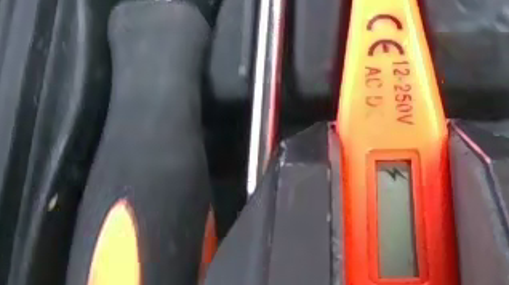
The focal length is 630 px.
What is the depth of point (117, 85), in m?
0.110
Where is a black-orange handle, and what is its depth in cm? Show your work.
Position in the image: (124, 271)
Edge pixels: (74, 238), (200, 259)
Size in the image = sqrt((200 - 74)^2 + (259 - 238)^2) = 128 px
True size: about 2.1 cm
Distance from the camera = focal length * true size / size in the image = 630 * 2.1 / 128 = 10.3 cm
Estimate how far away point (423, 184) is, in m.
0.087
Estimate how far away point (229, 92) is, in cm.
11.1
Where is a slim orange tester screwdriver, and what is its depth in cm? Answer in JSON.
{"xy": [380, 92], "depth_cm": 9.4}
